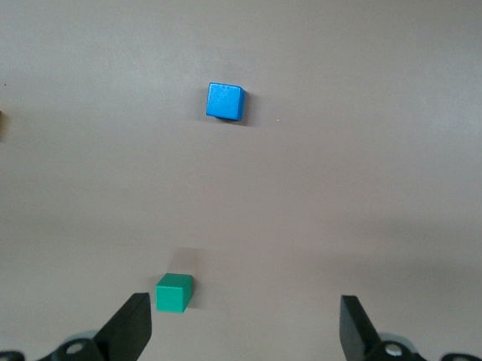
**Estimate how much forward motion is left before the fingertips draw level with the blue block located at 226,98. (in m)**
0.349

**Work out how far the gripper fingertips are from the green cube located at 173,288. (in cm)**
43.4

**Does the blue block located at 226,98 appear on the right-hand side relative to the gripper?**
Nope.

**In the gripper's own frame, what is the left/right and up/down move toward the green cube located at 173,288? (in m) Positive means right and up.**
[-0.150, -0.161]

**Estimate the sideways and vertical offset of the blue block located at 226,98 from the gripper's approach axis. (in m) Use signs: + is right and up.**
[-0.052, 0.153]

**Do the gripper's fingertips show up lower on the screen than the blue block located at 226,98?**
Yep.

